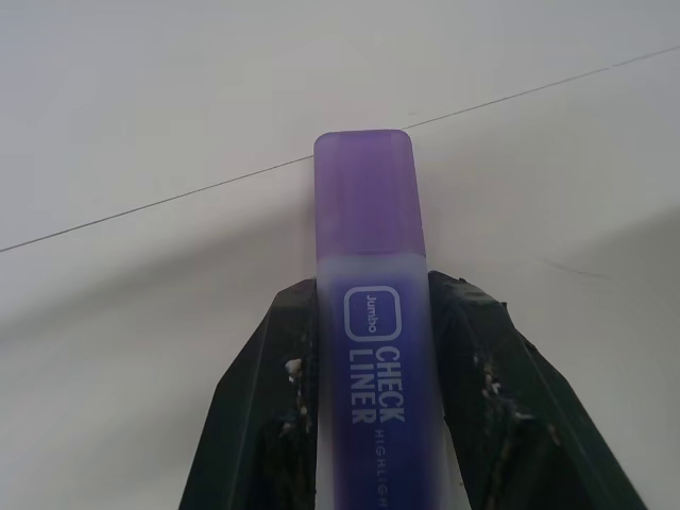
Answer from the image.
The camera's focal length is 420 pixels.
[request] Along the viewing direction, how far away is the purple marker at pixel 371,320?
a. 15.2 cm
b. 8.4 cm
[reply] b. 8.4 cm
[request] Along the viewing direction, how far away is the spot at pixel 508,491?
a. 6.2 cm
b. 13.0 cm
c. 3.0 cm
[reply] a. 6.2 cm
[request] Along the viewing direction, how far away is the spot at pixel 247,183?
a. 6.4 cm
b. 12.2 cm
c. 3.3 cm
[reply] b. 12.2 cm
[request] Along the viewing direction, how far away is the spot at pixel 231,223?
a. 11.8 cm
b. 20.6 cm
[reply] a. 11.8 cm
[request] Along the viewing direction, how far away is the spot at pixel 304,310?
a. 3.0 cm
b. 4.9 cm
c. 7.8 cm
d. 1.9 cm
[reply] c. 7.8 cm
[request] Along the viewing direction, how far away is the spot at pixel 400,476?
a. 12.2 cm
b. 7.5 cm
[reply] b. 7.5 cm
